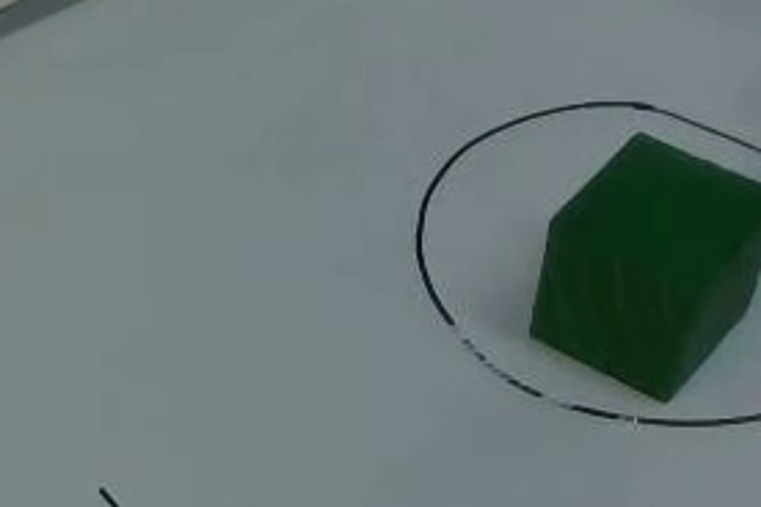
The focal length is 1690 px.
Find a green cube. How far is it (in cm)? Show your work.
Position in the image: (654, 257)
Opposite edges: (599, 367), (702, 160)
Size in the image = sqrt((702 - 599)^2 + (367 - 160)^2) = 231 px
Physical size ≈ 6.7 cm
Distance from the camera = focal length * physical size / size in the image = 1690 * 6.7 / 231 = 49.0 cm
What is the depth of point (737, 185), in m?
0.499
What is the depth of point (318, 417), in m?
0.520
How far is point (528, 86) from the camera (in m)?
0.619
